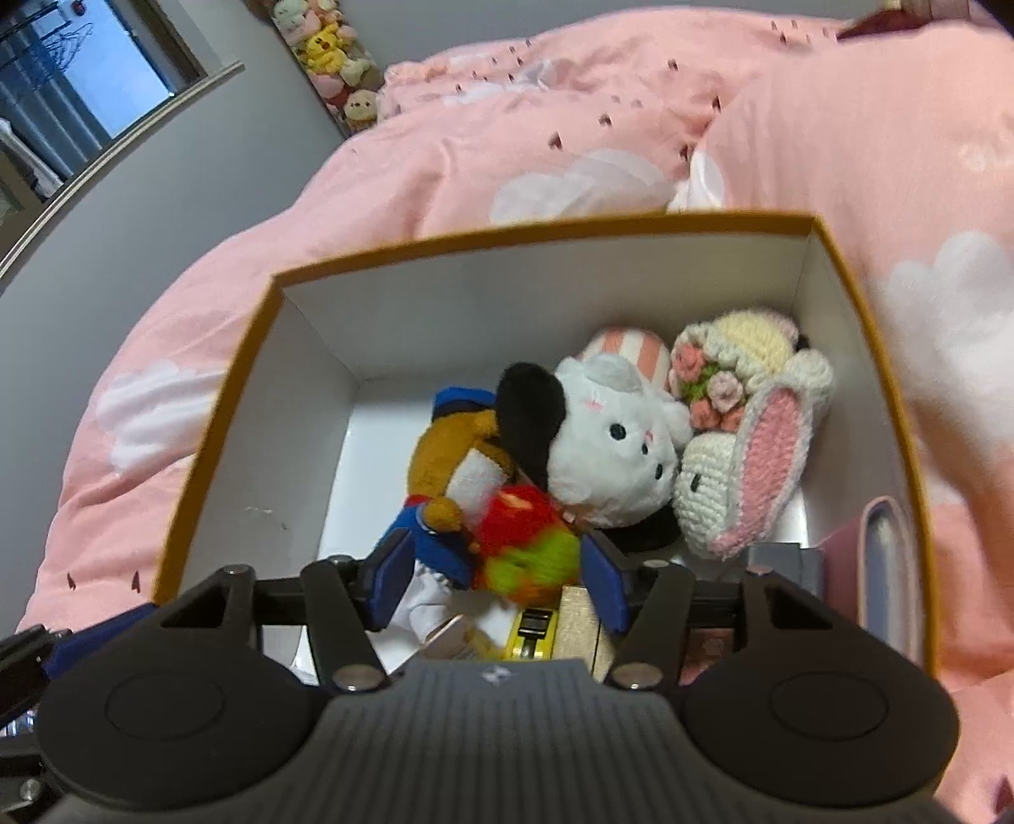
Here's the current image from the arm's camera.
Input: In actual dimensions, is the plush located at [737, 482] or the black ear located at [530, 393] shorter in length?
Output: the black ear
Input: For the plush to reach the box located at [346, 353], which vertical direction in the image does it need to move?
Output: up
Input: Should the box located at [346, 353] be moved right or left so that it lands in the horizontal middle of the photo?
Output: right
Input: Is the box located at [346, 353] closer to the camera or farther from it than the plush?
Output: farther
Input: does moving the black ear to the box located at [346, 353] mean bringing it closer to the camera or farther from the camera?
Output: farther
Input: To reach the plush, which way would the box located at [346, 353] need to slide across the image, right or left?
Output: right
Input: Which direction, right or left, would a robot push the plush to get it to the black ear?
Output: left
